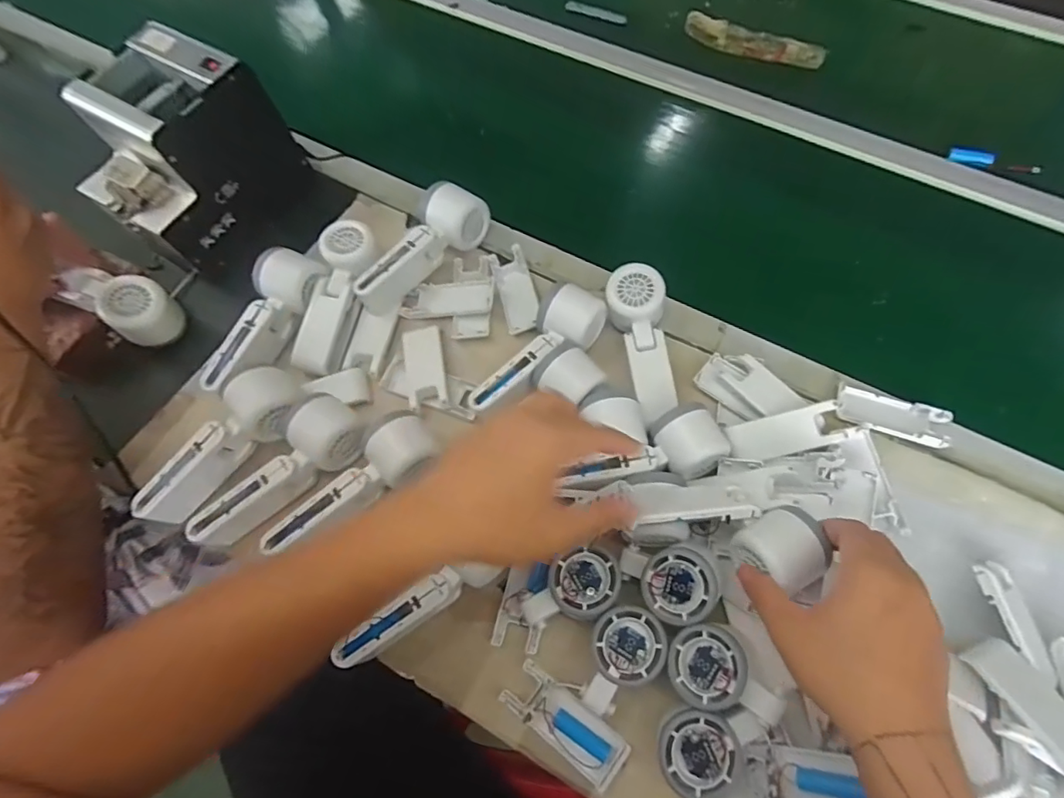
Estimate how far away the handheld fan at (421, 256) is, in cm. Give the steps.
Edge pixels: (471, 192), (373, 314)
True size ≈ 16.7 cm
Size in pixels = √((471 - 373)² + (314 - 192)²) = 156 px
Focal length ≈ 510 px
Distance from the camera = focal length × true size / size in pixels = 510 × 16.7 / 156 = 54.6 cm
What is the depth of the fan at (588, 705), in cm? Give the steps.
Edge pixels: (657, 622), (545, 741)
True size ≈ 12.7 cm
Size in pixels = √((657 - 545)² + (741 - 622)²) = 163 px
Distance from the camera = focal length × true size / size in pixels = 510 × 12.7 / 163 = 39.7 cm
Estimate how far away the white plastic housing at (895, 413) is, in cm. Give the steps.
Edge pixels: (835, 405), (946, 436)
True size ≈ 11.0 cm
Size in pixels = √((946 - 835)² + (436 - 405)²) = 115 px
Distance from the camera = focal length × true size / size in pixels = 510 × 11.0 / 115 = 48.8 cm
